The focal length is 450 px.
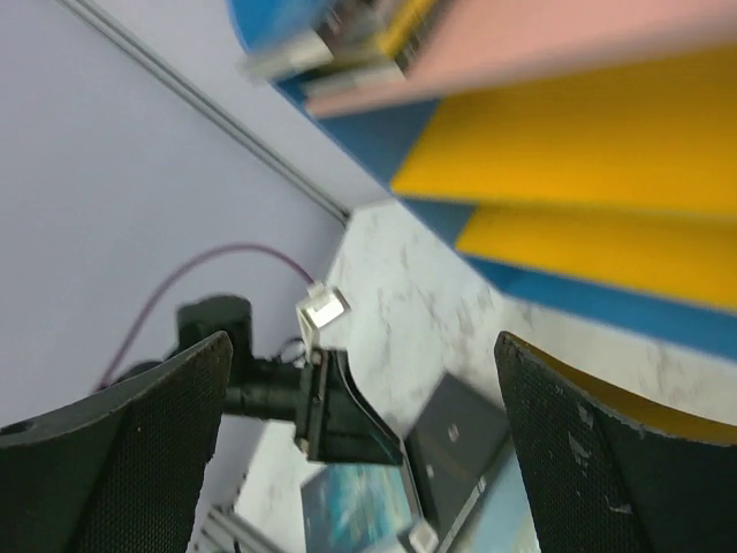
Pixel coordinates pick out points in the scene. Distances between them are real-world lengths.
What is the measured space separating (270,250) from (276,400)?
64.9cm

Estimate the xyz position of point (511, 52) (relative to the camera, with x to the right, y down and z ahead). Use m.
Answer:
(0.074, -0.114, 0.227)

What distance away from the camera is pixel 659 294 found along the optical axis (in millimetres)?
381

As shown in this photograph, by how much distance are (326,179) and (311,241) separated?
0.160m

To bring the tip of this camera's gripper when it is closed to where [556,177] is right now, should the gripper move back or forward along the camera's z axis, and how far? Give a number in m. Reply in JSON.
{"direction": "forward", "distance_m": 0.188}

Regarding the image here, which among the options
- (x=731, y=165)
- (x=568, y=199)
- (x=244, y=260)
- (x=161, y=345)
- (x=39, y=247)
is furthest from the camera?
(x=244, y=260)

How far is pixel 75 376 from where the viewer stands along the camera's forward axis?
764 mm

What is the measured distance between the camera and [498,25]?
246 millimetres

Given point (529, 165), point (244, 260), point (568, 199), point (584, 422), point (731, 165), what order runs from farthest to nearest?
point (244, 260)
point (529, 165)
point (568, 199)
point (731, 165)
point (584, 422)

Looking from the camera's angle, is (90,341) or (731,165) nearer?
(731,165)

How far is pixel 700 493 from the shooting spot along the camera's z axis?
0.190 feet

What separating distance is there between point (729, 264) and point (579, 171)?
0.494ft

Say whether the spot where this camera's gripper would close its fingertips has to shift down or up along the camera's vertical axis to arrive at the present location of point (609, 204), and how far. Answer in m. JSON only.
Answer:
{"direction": "up", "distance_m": 0.069}

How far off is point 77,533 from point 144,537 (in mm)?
24

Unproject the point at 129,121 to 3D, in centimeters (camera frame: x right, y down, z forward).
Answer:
(-44.5, -29.3, 83.9)

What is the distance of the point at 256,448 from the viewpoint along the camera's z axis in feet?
3.029

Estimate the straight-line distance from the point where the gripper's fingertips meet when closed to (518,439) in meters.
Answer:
0.056

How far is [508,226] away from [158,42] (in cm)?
71.8

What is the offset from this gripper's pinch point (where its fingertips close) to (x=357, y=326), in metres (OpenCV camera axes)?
(-0.015, 0.074, 0.724)

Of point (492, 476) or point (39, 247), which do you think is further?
point (39, 247)

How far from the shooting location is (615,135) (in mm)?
321

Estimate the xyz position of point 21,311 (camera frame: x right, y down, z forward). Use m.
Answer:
(-0.555, 0.055, 0.716)

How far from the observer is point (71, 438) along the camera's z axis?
69 millimetres

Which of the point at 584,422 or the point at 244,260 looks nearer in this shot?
the point at 584,422

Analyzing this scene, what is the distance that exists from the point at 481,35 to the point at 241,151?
83.1 centimetres

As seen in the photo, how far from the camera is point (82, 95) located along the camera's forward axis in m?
0.787

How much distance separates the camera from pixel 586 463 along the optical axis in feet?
0.286
